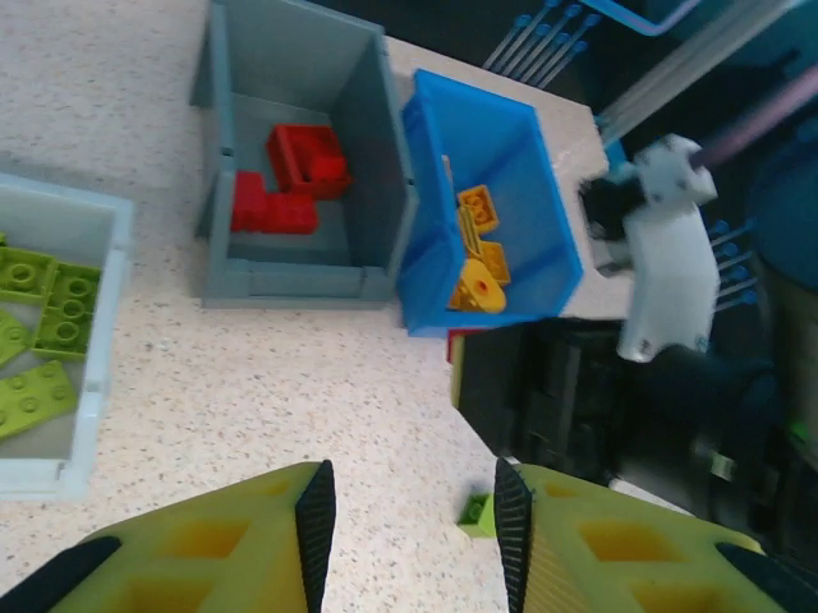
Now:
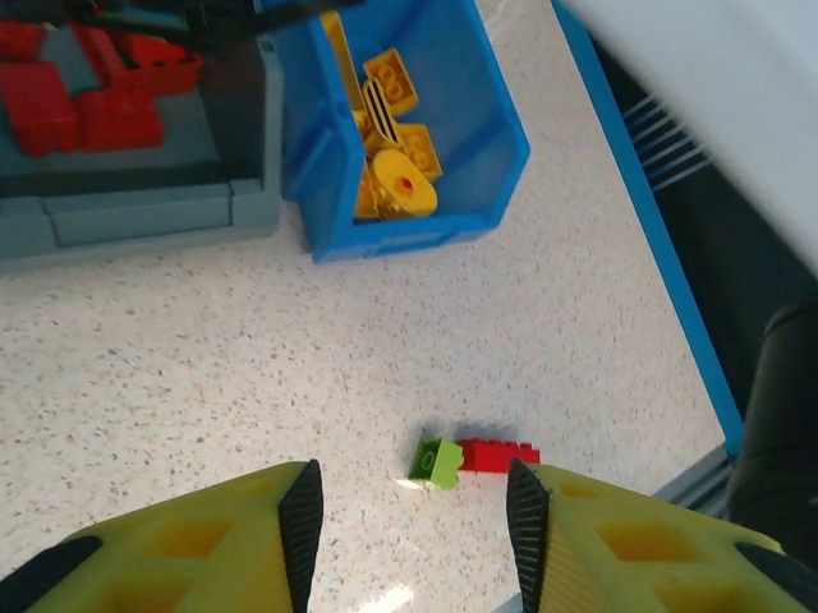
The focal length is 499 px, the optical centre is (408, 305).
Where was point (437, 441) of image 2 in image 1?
[484, 496]
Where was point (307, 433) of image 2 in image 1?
[383, 469]
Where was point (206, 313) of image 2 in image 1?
[323, 361]
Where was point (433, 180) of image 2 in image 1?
[503, 286]
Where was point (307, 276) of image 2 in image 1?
[398, 345]
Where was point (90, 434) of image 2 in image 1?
[233, 435]
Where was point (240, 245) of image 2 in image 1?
[354, 314]
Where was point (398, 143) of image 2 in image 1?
[479, 255]
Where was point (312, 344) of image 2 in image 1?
[395, 399]
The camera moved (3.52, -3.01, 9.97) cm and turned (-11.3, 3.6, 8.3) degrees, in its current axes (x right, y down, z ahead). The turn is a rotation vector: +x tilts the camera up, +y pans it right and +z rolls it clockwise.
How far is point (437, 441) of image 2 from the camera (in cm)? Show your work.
Match in image 1: (484, 496)
Lens distortion: small
Without the rotation = (484, 496) rotated by (11.3, -3.6, -8.3) degrees = (467, 379)
Shift in y = 379 − 441 = -62 px
Pixels from centre = 379 − 305 = 74 px
Depth = (focal length × move down − pixels from centre × move ahead) / shift = (499 × (-3.01) − 74 × 9.97) / (-62) = (-1501.99 − 737.78) / (-62) = -2239.77 / (-62) = 36.1 cm
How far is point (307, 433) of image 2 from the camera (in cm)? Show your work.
Match in image 1: (383, 469)
Lens distortion: small
Without the rotation = (383, 469) rotated by (11.3, -3.6, -8.3) degrees = (369, 370)
Shift in y = 370 − 433 = -63 px
Pixels from centre = 370 − 305 = 65 px
Depth = (focal length × move down − pixels from centre × move ahead) / shift = (499 × (-3.01) − 65 × 9.97) / (-63) = (-1501.99 − 648.05) / (-63) = -2150.04 / (-63) = 34.1 cm
